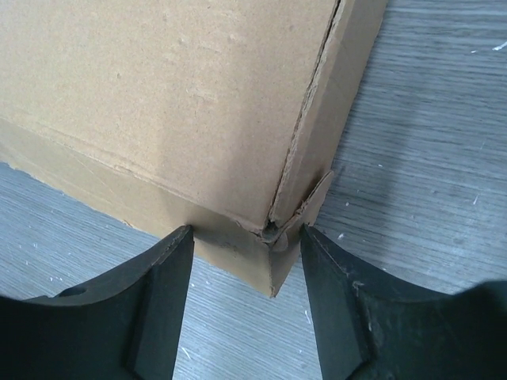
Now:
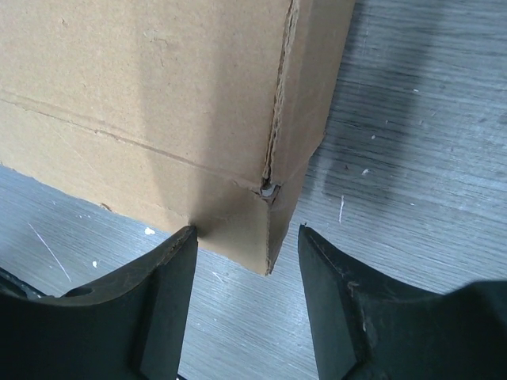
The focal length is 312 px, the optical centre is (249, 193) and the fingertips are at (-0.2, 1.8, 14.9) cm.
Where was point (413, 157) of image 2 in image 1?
[382, 223]
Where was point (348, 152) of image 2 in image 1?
[326, 217]
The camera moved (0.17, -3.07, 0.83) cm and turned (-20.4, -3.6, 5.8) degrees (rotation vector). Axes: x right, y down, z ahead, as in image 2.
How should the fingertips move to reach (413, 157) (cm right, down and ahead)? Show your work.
Same point in image 1: (382, 223)
Lens distortion: small
With the camera's turn undone = (382, 223) rotated by (20.4, 3.6, -5.8) degrees = (408, 93)
Disparity in y = 93 − 157 = -64 px
Pixels from centre = 93 − 193 = -100 px
Depth = (focal length × move down − pixels from centre × move ahead) / disparity = (312 × (-3.07) − (-100) × 0.83) / (-64) = (-957.84 − (-83)) / (-64) = -874.84 / (-64) = 13.7 cm
Right of the camera = (x − centre x) × depth / focal length = (413 − 249) × 13.7 / 312 = 7.2 cm
Down from the camera = (y − centre y) × depth / focal length = (157 − 193) × 13.7 / 312 = -1.6 cm
Offset = (right, down, depth) − fingertips = (7.2, -1.6, 13.7) − (-0.2, 1.8, 14.9) = (7.4, -3.4, -1.2) cm
Is that point where the fingertips would close? no
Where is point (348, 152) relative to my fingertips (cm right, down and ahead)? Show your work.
Same point in image 1: (326, 217)
Lens distortion: small
With the camera's turn undone = (326, 217) rotated by (20.4, 3.6, -5.8) degrees = (347, 93)
Disparity in y = 93 − 152 = -59 px
Pixels from centre = 93 − 193 = -100 px
Depth = (focal length × move down − pixels from centre × move ahead) / disparity = (312 × (-3.07) − (-100) × 0.83) / (-59) = (-957.84 − (-83)) / (-59) = -874.84 / (-59) = 14.8 cm
Right of the camera = (x − centre x) × depth / focal length = (348 − 249) × 14.8 / 312 = 4.7 cm
Down from the camera = (y − centre y) × depth / focal length = (152 − 193) × 14.8 / 312 = -1.9 cm
Offset = (right, down, depth) − fingertips = (4.7, -1.9, 14.8) − (-0.2, 1.8, 14.9) = (4.9, -3.7, -0.1) cm
Is that point where the fingertips would close? no
